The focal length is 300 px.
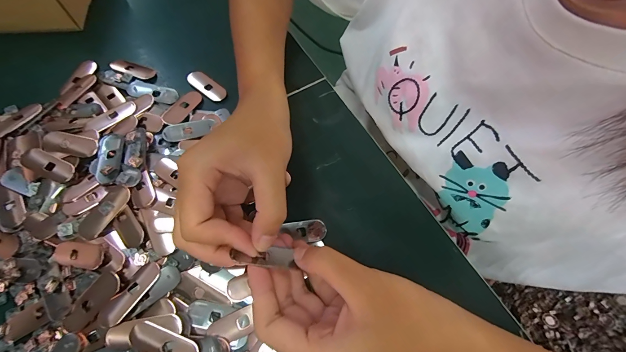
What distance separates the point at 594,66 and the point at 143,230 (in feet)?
1.03

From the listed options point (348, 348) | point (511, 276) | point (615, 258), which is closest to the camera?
point (348, 348)

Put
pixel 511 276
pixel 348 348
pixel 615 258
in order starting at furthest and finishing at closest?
pixel 511 276
pixel 615 258
pixel 348 348

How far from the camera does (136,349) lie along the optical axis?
0.21m

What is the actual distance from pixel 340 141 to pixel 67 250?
0.25 metres

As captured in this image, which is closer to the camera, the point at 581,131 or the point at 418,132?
the point at 581,131

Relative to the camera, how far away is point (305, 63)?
33.3 centimetres

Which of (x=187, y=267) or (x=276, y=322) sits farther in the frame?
(x=187, y=267)

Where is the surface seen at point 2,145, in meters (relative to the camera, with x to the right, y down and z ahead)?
(-0.286, -0.028, 0.275)

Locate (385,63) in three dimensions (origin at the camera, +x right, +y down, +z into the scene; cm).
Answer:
(6.5, -10.2, 26.9)

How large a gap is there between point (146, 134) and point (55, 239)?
0.367 feet

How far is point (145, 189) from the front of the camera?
0.820 ft

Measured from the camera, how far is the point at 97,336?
21.6cm

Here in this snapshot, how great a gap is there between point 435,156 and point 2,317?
36.6 cm

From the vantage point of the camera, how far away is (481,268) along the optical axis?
295 millimetres

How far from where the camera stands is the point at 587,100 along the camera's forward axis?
0.16 metres

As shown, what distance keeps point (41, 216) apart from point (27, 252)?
0.03m

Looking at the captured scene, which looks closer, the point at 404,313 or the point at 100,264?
the point at 404,313

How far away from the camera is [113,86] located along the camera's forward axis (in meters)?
0.31

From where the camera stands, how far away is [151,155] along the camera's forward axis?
0.894ft

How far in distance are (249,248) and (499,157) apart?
0.607 feet

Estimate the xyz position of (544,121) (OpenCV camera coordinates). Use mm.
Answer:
(142, -34, 184)

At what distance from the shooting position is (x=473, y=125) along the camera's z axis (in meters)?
0.23
